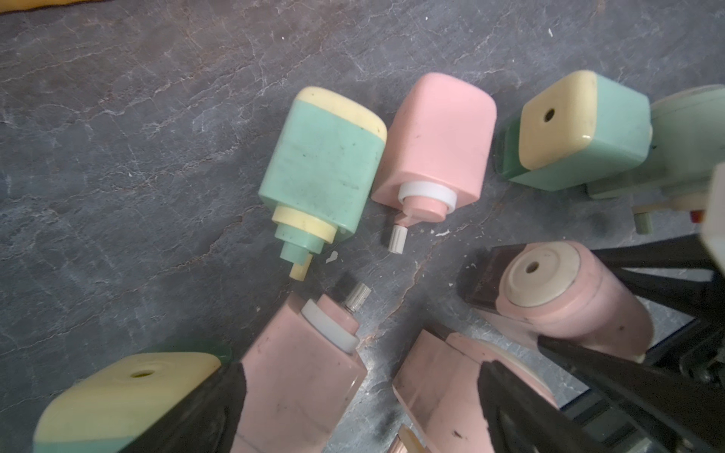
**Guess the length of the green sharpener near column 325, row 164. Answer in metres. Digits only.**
0.086

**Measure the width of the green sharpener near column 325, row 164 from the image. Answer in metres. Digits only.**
0.051

